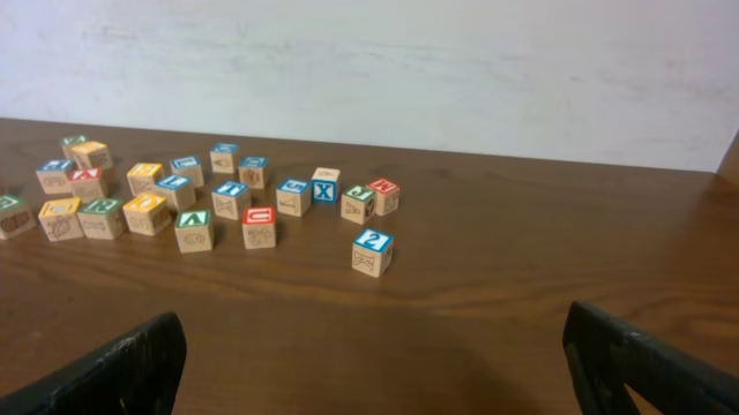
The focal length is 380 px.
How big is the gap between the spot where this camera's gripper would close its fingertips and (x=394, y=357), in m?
0.202

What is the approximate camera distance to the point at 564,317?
0.324 metres

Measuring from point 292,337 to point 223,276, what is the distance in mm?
97

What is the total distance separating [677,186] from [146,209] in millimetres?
722

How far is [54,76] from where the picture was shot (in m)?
0.584

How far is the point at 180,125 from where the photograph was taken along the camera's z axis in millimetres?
616

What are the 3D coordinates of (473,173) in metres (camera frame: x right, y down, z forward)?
(0.160, -0.048, 0.554)

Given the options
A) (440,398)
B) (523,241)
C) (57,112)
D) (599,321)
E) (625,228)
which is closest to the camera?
(599,321)

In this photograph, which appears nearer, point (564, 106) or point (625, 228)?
point (625, 228)

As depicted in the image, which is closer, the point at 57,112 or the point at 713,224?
the point at 713,224

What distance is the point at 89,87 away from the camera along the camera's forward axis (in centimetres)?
59.0

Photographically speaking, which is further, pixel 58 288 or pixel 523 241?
pixel 523 241

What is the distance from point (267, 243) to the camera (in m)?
0.376

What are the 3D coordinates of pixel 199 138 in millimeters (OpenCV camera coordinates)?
(-268, -108, 602)

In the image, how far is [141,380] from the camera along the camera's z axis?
0.075 meters

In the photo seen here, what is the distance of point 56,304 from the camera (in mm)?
301

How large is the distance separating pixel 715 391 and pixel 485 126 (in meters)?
0.576

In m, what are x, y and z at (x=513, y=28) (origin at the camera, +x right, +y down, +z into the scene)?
(0.206, -0.248, 0.520)

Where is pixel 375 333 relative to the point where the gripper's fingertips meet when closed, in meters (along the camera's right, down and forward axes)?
(0.008, 0.067, 0.203)

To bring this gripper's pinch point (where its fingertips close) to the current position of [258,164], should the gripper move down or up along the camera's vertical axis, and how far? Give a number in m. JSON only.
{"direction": "up", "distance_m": 0.086}

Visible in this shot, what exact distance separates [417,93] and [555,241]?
29.3 centimetres

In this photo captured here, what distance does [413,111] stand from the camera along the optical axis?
58.7cm

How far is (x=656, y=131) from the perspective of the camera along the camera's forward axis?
589 millimetres

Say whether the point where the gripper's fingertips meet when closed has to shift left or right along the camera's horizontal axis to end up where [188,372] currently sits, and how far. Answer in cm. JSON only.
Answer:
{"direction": "left", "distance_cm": 12.3}

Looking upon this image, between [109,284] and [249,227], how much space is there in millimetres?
127

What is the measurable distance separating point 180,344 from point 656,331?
1.240ft

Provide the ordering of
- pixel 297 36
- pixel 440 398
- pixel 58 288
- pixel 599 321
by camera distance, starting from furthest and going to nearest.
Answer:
pixel 297 36
pixel 58 288
pixel 440 398
pixel 599 321
